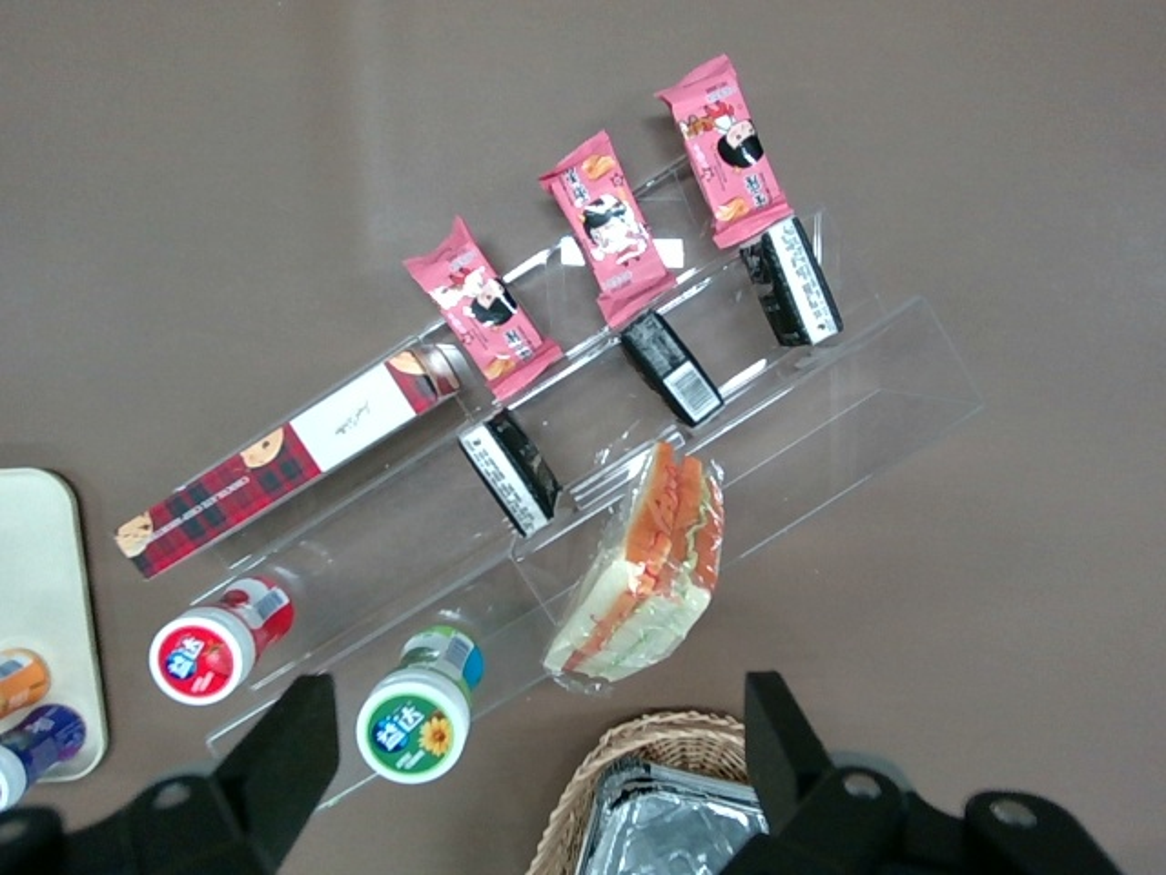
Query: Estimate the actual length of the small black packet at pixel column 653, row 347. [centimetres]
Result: I make the small black packet at pixel column 653, row 347 about 7.5 cm.
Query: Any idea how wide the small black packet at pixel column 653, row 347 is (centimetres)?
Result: About 2.9 cm.
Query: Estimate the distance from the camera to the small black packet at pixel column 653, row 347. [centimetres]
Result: It's 42.1 cm away.
